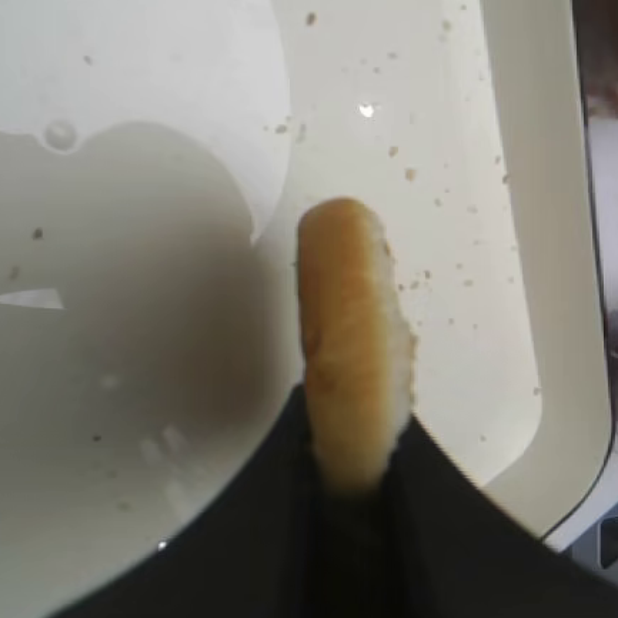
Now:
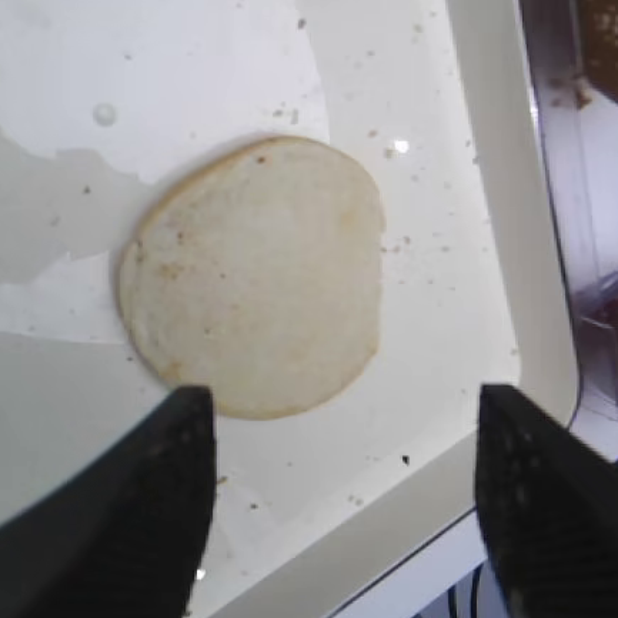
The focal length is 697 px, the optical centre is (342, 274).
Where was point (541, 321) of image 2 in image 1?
[571, 362]
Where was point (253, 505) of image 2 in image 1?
hidden
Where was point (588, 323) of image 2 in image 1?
out of view
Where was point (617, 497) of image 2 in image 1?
on the gripper
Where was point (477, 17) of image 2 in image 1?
[519, 14]
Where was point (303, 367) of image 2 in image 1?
hidden
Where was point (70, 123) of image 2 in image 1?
[16, 147]
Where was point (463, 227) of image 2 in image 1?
[488, 257]
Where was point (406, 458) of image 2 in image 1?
hidden
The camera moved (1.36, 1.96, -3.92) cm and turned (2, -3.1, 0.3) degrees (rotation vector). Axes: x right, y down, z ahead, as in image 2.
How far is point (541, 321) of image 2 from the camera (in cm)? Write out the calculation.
Match in image 1: (571, 362)
Lens distortion: small
With the camera's turn undone = (571, 362) rotated by (-2, 3.1, -0.3) degrees = (615, 387)
Shift in x = 615 - 541 = 74 px
Pixels from centre = 615 - 342 = 273 px
Depth = (focal length * move right - pixels from centre * move ahead) / shift = (697 * 1.36 - 273 * (-3.92)) / 74 = (947.92 - (-1070.16)) / 74 = 2018.08 / 74 = 27.3 cm
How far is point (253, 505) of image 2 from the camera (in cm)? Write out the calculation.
Match in image 1: hidden, so can't triangulate
Depth ~ 24.6 cm
